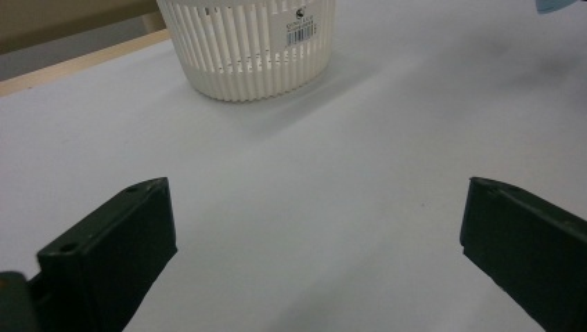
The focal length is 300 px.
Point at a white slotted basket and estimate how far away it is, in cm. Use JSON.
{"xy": [254, 47], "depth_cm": 23.2}
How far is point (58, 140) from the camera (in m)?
0.25
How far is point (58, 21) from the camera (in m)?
1.30
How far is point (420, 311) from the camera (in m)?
0.14
